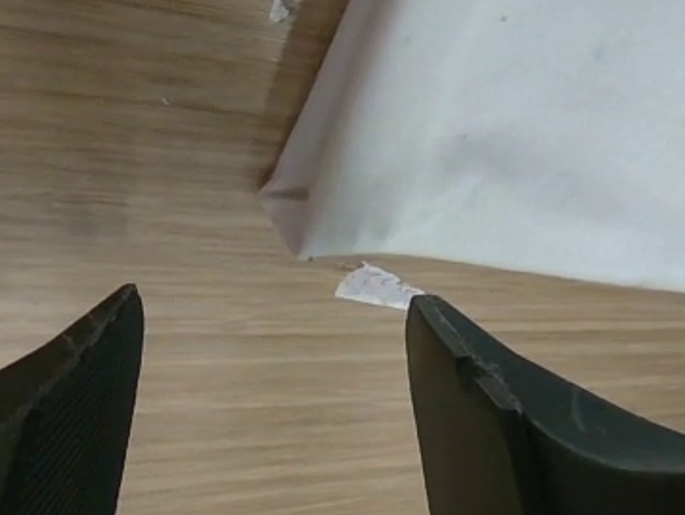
(1) Given point [20, 456] and point [83, 418], return the one closer to the camera.
Solution: Point [20, 456]
(2) Give me the range from the camera to point [676, 311]. Round it. Don't use digits.
Solution: Twenty-six centimetres
(3) Of the two, point [87, 381] and point [506, 50], which one is farther back?
Solution: Point [506, 50]
(4) Need depth of point [364, 397] from the camera. Round it. Don't use digits.
Solution: Twenty-three centimetres
